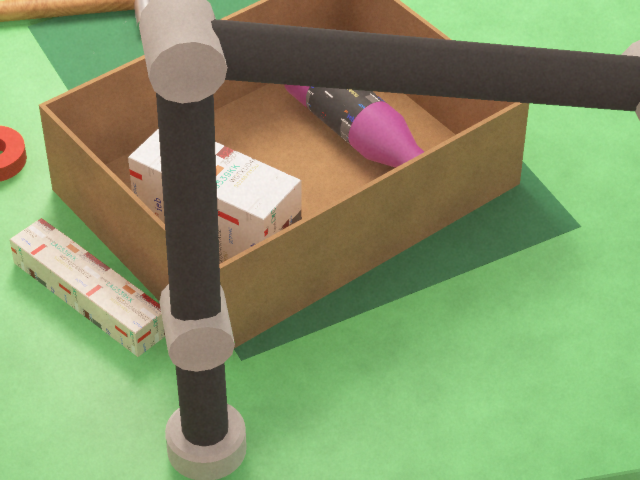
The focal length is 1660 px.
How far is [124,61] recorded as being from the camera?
6.304 feet

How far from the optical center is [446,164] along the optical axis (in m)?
1.67

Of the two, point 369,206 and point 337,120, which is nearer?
point 369,206

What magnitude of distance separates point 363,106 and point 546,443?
0.44m

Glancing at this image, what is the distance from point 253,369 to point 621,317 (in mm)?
369

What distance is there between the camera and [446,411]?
1.56 metres

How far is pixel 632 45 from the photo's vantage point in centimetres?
129.9

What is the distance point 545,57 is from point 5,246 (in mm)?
693

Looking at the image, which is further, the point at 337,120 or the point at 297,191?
the point at 337,120

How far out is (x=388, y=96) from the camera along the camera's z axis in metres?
1.87

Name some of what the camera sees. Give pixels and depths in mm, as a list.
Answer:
- box (89,286): 1626 mm

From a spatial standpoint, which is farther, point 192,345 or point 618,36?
point 618,36

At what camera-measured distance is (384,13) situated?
6.019 feet

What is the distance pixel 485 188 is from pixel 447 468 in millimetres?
349

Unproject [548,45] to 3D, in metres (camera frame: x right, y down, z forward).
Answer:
(0.267, -0.228, 1.942)

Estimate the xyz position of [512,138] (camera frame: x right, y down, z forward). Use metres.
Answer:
(0.199, -0.105, 1.716)

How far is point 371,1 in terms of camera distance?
1845 millimetres

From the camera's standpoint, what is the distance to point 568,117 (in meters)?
1.85
